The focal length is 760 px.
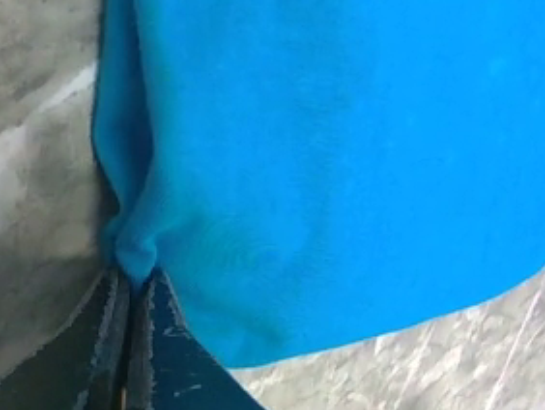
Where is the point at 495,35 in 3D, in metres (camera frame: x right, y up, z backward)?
(0.059, 0.045, -0.211)

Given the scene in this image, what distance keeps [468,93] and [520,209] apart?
6.0 centimetres

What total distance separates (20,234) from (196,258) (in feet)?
0.124

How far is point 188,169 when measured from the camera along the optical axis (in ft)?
0.468

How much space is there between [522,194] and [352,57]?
106mm

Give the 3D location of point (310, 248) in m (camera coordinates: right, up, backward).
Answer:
(0.008, -0.010, -0.175)

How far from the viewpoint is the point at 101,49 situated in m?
0.131

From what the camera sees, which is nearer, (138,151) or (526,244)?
(138,151)

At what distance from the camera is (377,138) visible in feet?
0.603

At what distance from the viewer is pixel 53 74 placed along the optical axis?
12.6 centimetres

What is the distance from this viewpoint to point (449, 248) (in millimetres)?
226

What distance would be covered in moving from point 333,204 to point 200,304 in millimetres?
40

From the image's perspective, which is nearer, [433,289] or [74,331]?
[74,331]

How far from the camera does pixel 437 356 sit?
274 mm

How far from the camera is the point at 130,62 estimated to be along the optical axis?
0.134m

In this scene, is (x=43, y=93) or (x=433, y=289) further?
(x=433, y=289)

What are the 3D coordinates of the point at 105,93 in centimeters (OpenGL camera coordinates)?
(-3.0, 2.0, -13.3)

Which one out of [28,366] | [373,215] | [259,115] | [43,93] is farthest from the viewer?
[373,215]

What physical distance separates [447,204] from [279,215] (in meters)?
0.071

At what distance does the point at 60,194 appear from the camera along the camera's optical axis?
5.29 inches

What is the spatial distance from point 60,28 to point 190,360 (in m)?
0.062

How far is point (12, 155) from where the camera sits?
0.125 metres

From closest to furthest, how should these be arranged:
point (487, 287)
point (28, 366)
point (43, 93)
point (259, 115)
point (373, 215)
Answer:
point (28, 366) → point (43, 93) → point (259, 115) → point (373, 215) → point (487, 287)
